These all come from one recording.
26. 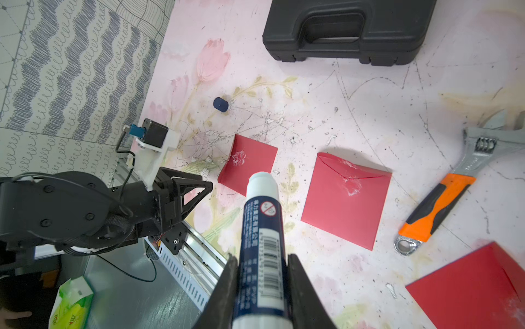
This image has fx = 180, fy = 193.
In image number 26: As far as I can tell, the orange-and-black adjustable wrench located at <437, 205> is 22.7cm from the camera.
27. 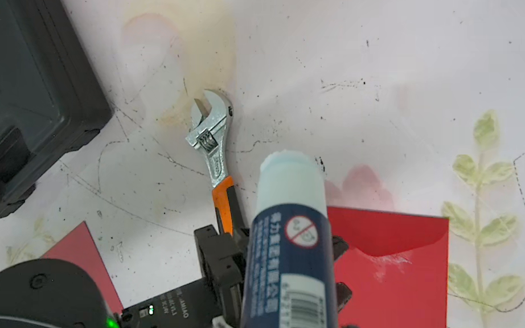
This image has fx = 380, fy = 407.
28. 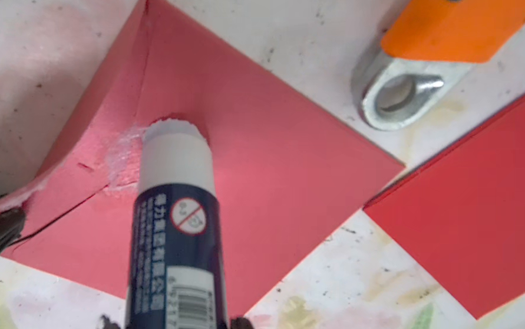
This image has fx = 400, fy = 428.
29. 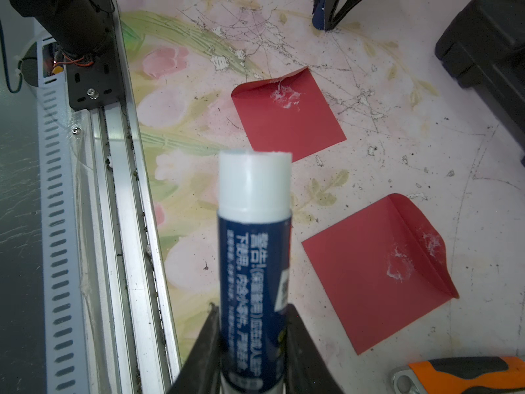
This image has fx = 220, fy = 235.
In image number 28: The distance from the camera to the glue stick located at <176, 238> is 9.8cm.
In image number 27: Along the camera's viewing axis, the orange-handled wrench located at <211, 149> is 37.4cm out.
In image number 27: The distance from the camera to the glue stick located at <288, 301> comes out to 9.0cm.
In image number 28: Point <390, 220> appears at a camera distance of 17.5cm.
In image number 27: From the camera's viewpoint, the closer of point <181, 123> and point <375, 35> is point <375, 35>.
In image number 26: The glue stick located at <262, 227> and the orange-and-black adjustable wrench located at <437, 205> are 25.6cm apart.
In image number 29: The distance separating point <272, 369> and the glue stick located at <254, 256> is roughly 3.4cm.
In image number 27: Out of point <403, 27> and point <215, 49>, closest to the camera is point <403, 27>.
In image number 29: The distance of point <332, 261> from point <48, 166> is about 35.5cm.
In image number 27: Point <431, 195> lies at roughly 30.0cm from the camera.
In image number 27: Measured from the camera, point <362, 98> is 31.6cm away.
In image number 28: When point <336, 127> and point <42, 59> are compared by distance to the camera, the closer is point <42, 59>.
